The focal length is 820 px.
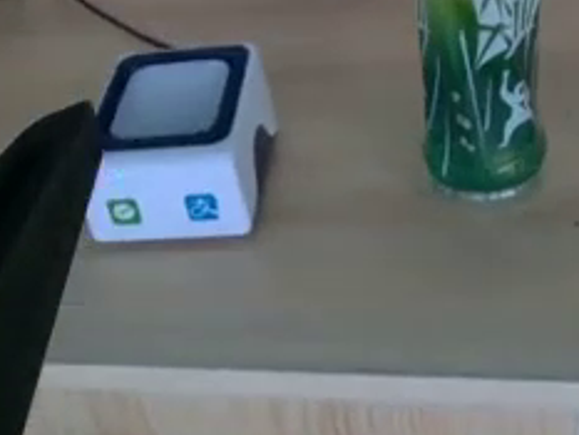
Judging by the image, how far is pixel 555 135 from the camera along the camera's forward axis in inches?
18.72

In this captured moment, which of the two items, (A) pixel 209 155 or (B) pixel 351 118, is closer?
(A) pixel 209 155

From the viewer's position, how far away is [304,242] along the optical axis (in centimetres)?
44.6

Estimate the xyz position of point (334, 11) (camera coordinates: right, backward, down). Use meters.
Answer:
(0.037, -0.644, -0.167)

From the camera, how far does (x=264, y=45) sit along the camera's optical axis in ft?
2.059

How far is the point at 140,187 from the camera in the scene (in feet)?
1.425

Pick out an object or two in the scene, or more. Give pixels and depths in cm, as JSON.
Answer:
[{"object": "white barcode scanner", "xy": [177, 142], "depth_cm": 42.5}]

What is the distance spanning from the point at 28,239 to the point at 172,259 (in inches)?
13.97

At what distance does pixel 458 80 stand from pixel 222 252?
15.8 cm

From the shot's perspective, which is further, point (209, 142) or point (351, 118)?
point (351, 118)

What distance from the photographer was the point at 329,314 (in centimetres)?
39.4

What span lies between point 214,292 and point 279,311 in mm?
40

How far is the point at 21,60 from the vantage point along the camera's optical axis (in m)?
0.697

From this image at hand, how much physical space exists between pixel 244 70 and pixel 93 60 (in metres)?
0.258

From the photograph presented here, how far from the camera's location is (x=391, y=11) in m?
0.621

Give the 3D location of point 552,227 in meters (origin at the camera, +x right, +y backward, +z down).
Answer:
(0.138, -0.413, 0.005)

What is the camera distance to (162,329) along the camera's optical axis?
0.410m

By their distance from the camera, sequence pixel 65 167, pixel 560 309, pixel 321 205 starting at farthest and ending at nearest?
pixel 321 205, pixel 560 309, pixel 65 167
